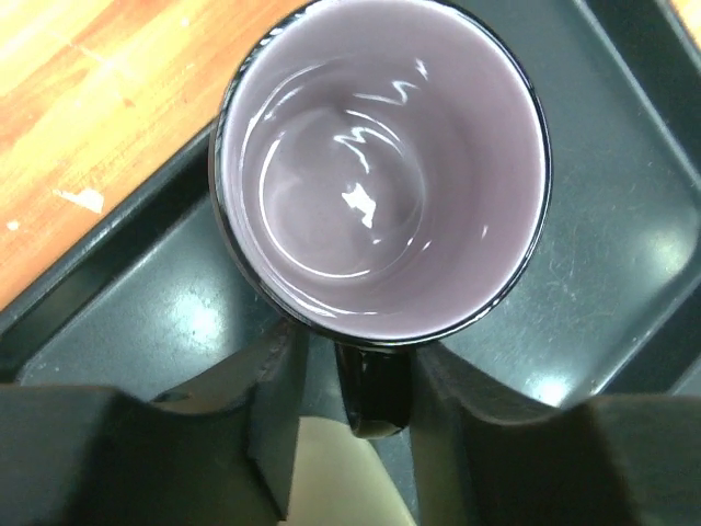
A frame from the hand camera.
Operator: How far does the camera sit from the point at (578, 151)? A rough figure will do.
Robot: Looks like 21 cm.
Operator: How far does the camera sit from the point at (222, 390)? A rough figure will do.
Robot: Looks like 8 cm.
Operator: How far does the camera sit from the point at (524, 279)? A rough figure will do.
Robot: Looks like 21 cm.
